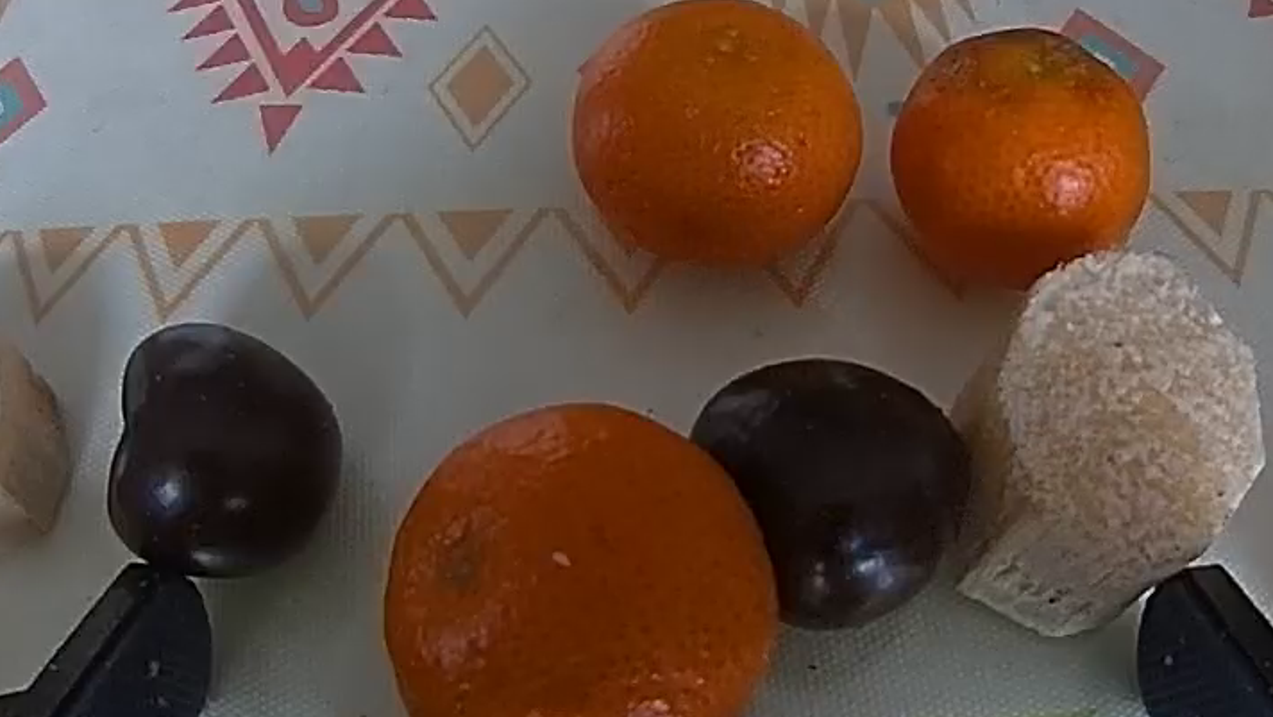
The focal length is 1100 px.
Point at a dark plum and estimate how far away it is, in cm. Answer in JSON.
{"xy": [844, 465], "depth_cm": 10.0}
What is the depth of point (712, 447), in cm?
10.5
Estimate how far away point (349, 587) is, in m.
0.12
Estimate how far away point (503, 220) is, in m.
0.14
